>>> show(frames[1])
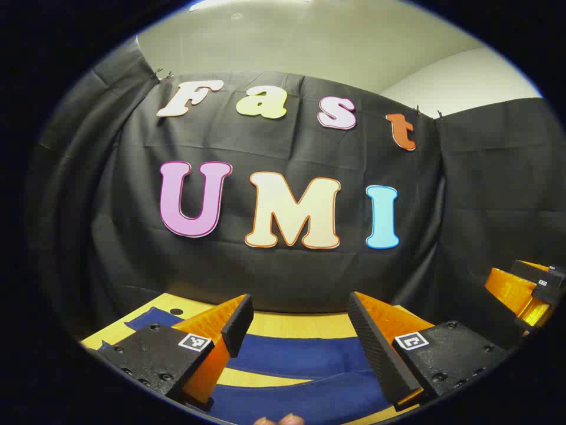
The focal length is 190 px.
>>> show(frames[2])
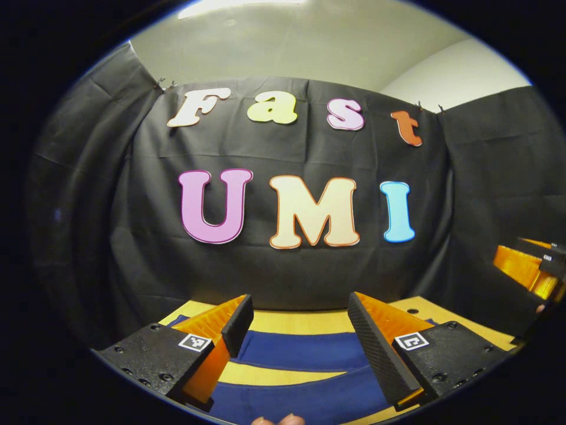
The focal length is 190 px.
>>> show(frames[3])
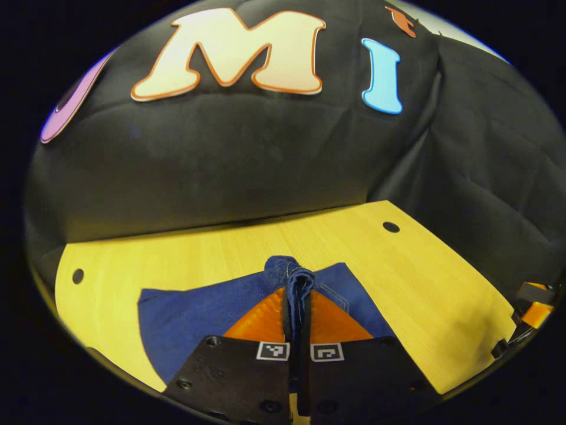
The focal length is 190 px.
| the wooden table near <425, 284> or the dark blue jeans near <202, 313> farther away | wooden table |
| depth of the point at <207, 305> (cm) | 24.5 |
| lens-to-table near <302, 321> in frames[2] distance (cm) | 59.5 |
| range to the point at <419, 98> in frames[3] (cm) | 35.2 |
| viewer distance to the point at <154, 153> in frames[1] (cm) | 69.7 |
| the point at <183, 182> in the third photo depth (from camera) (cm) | 30.8 |
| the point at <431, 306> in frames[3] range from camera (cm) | 23.6 |
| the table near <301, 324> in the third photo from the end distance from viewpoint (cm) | 57.1 |
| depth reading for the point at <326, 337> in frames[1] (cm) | 48.0 |
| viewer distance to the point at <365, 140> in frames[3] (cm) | 38.6 |
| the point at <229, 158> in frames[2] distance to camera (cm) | 75.9 |
